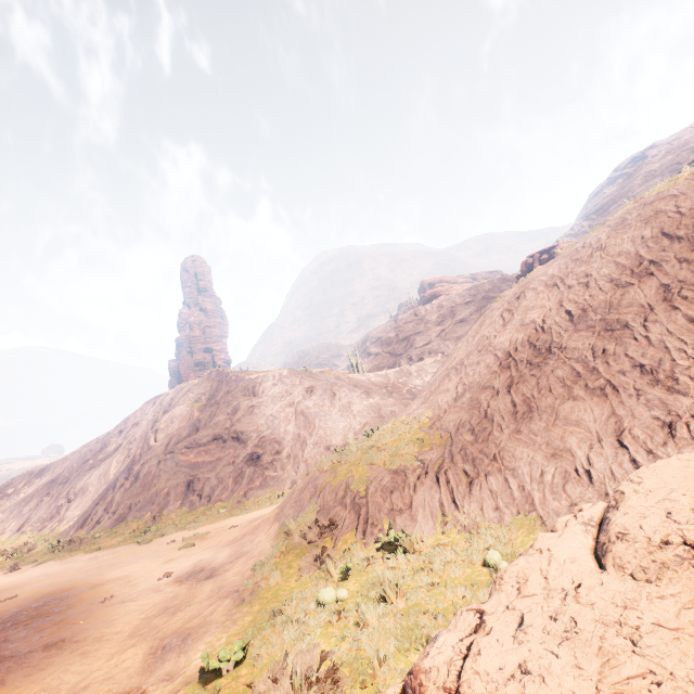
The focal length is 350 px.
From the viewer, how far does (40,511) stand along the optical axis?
120 feet

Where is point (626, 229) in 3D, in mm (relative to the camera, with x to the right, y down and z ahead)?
(9122, -3844, 11336)

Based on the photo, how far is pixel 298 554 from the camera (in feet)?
29.5

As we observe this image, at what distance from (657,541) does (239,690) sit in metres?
5.54

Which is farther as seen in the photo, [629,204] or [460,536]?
[629,204]

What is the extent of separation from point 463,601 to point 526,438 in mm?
4648

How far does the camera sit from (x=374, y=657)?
441 centimetres

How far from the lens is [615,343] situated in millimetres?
9117

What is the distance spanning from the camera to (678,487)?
2.72 m

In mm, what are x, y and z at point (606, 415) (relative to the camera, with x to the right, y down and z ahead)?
(5961, 1581, 7965)

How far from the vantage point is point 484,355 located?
1353cm

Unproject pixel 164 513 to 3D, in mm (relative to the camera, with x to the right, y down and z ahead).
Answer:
(-12152, 11070, 23078)

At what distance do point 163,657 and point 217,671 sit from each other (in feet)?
5.05

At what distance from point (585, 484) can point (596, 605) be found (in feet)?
20.9

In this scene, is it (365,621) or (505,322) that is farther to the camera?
(505,322)

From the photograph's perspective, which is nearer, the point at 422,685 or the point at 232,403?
the point at 422,685

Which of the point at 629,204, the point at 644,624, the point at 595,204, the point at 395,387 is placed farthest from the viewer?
the point at 595,204

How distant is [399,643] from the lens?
4.86 m

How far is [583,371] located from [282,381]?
25.5 m

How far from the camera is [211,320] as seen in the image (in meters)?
65.7

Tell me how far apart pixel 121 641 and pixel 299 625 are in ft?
14.0

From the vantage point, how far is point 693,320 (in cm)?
800

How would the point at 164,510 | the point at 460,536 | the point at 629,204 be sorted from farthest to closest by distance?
the point at 164,510
the point at 629,204
the point at 460,536
